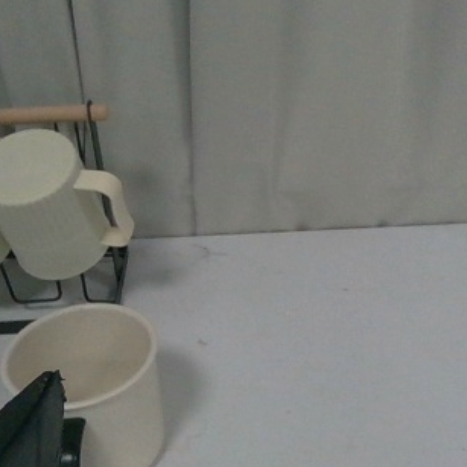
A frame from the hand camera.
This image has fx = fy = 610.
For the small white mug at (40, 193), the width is 3 inches.
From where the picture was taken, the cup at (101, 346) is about 17 inches away.
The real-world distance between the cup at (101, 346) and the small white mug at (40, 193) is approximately 5 inches.
